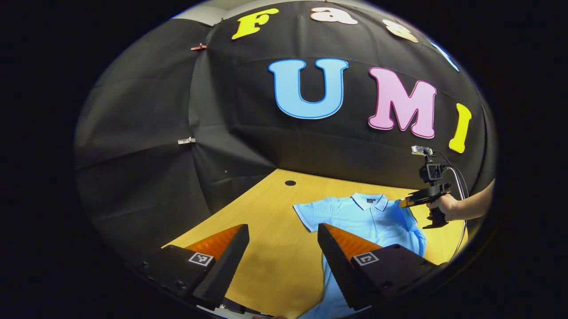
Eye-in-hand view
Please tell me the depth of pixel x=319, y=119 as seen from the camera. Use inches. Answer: ~21.5 in.
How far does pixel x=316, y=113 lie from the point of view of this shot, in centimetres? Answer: ~53.0 cm.
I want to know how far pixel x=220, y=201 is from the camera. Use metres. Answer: ~0.758 m.
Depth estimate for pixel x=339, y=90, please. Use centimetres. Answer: ~45.2 cm.
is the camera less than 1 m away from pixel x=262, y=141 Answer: Yes.
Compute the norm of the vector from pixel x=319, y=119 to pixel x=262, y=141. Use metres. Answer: ~0.312 m.
